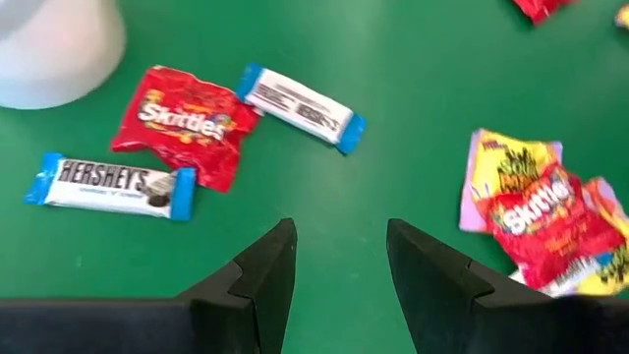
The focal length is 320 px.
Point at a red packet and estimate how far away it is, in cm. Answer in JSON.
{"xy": [189, 121], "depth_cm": 21.2}
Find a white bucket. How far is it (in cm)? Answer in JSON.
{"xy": [62, 34], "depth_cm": 16.9}
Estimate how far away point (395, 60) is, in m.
0.26
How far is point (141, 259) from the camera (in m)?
0.20
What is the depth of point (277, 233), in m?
0.09
